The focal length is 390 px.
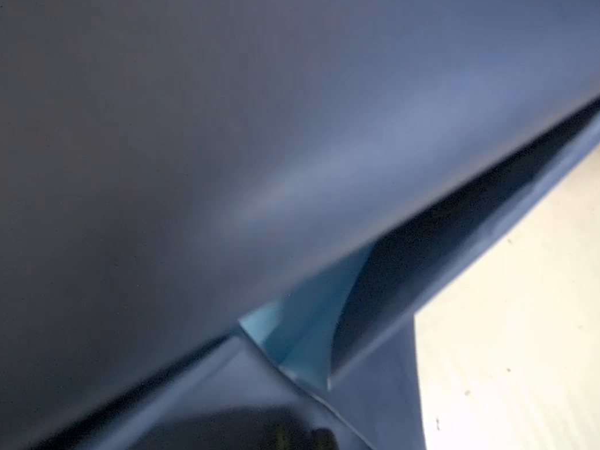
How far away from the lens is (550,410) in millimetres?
126

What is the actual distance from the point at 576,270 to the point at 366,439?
105 millimetres

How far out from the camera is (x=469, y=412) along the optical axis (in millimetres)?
117

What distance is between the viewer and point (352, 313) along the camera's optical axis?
89 mm

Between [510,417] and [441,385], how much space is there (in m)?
0.03

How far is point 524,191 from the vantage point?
0.07 m

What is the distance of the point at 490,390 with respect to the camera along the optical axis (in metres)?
0.12

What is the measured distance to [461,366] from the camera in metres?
0.12

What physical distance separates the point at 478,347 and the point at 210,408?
0.279 ft

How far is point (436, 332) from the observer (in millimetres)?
120

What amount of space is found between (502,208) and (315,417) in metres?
0.07

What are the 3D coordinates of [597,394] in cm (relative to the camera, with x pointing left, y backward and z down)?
(-10.5, -13.4, 5.6)

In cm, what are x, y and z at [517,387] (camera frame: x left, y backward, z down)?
(-7.1, -12.4, 5.0)

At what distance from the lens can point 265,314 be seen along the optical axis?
0.10 metres
